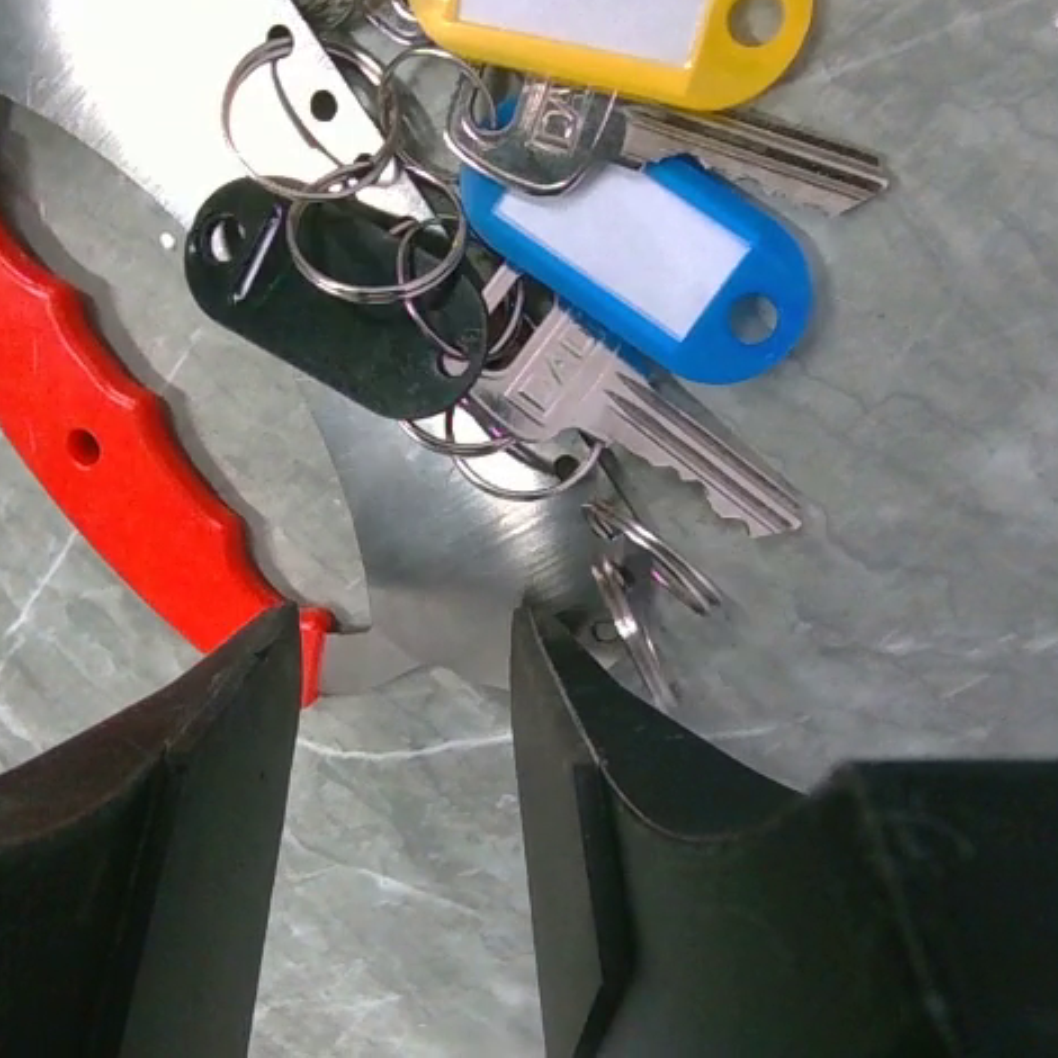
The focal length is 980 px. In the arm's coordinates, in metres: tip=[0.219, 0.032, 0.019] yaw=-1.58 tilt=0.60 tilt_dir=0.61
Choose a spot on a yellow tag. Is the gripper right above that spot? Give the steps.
Yellow tag: pixel (687, 43)
Where the gripper would land: (434, 602)
Offset right in the picture: about 0.034 m
Offset up in the picture: about 0.081 m
Picture right, in the arm's axes = (cos(yaw), sin(yaw)) = (cos(-1.58), sin(-1.58)) = (-0.009, -1.000)
Picture up, in the arm's axes = (-sin(yaw), cos(yaw)) = (1.000, -0.009)
Move = offset right * picture right + offset up * picture up = 0.034 * (-0.009, -1.000) + 0.081 * (1.000, -0.009) = (0.081, -0.035) m
New position = tip + move = (0.219, 0.032) + (0.081, -0.035) = (0.300, -0.003) m
Distance to move = sqrt(0.081^2 + (-0.035)^2) = 0.088 m
Lined up (within 0.02 m)? 0.088 >= 0.02, so no
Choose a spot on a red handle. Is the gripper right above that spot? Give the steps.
Red handle: pixel (84, 422)
Where the gripper would land: (434, 602)
Offset right in the picture: about -0.061 m
Offset up in the picture: about 0.025 m
Picture right, in the arm's axes = (cos(yaw), sin(yaw)) = (cos(-1.58), sin(-1.58)) = (-0.009, -1.000)
Picture up, in the arm's axes = (-sin(yaw), cos(yaw)) = (1.000, -0.009)
Move = offset right * picture right + offset up * picture up = -0.061 * (-0.009, -1.000) + 0.025 * (1.000, -0.009) = (0.026, 0.061) m
New position = tip + move = (0.219, 0.032) + (0.026, 0.061) = (0.245, 0.093) m
Distance to move = sqrt(0.026^2 + 0.061^2) = 0.066 m
Lined up (within 0.02 m)? 0.066 >= 0.02, so no
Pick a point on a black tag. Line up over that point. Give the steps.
Black tag: pixel (350, 343)
Where the gripper would land: (434, 602)
Offset right in the picture: about -0.009 m
Offset up in the picture: about 0.043 m
Picture right, in the arm's axes = (cos(yaw), sin(yaw)) = (cos(-1.58), sin(-1.58)) = (-0.009, -1.000)
Picture up, in the arm's axes = (-sin(yaw), cos(yaw)) = (1.000, -0.009)
Move = offset right * picture right + offset up * picture up = -0.009 * (-0.009, -1.000) + 0.043 * (1.000, -0.009) = (0.043, 0.009) m
New position = tip + move = (0.219, 0.032) + (0.043, 0.009) = (0.262, 0.041) m
Distance to move = sqrt(0.043^2 + 0.009^2) = 0.044 m
Lined up before the move (within 0.02 m)? 0.044 >= 0.02, so no
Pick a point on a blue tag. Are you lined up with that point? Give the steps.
Blue tag: pixel (653, 248)
Where the gripper would land: (434, 602)
Offset right in the picture: about 0.031 m
Offset up in the picture: about 0.057 m
Picture right, in the arm's axes = (cos(yaw), sin(yaw)) = (cos(-1.58), sin(-1.58)) = (-0.009, -1.000)
Picture up, in the arm's axes = (-sin(yaw), cos(yaw)) = (1.000, -0.009)
Move = offset right * picture right + offset up * picture up = 0.031 * (-0.009, -1.000) + 0.057 * (1.000, -0.009) = (0.057, -0.032) m
New position = tip + move = (0.219, 0.032) + (0.057, -0.032) = (0.276, 0.000) m
Distance to move = sqrt(0.057^2 + (-0.032)^2) = 0.065 m
Lined up (within 0.02 m)? 0.065 >= 0.02, so no
